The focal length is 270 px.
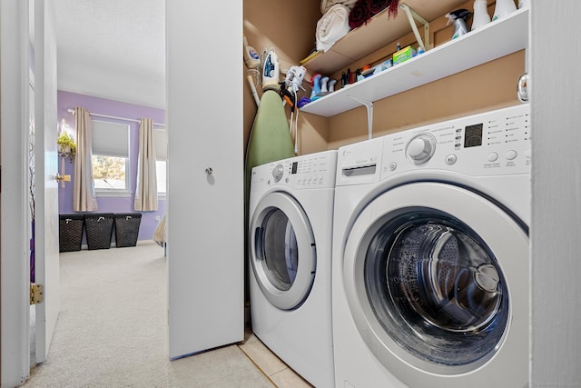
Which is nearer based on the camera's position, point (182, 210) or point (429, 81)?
point (182, 210)

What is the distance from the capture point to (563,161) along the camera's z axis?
0.26 metres

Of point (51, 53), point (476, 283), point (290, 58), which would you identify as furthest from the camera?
point (290, 58)

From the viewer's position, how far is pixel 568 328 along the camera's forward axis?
0.25 m

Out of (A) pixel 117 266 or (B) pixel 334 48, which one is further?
(A) pixel 117 266

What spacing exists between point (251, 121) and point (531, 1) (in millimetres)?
1648

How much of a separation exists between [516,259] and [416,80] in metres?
1.31

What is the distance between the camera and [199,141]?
1345mm

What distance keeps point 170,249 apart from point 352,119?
152 cm

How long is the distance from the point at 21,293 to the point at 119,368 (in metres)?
0.51

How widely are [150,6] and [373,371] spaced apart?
3.14 meters

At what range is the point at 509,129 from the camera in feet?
1.91

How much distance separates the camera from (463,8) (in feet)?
4.60

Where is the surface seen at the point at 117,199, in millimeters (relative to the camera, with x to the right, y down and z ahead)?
(-2985, 94, 4680)

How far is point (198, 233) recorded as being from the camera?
4.34 feet

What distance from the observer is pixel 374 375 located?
2.61 ft

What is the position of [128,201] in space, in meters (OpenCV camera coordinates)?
(-2.86, 0.13, 4.79)

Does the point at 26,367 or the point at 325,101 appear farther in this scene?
the point at 325,101

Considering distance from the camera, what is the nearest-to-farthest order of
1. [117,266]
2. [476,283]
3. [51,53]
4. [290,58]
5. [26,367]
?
[476,283], [26,367], [51,53], [290,58], [117,266]

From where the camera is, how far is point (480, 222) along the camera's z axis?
0.59 meters

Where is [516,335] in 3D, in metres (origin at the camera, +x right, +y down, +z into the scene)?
(0.44, 0.28, 0.53)

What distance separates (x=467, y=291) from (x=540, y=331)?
1.78 ft

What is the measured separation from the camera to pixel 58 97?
13.7 feet
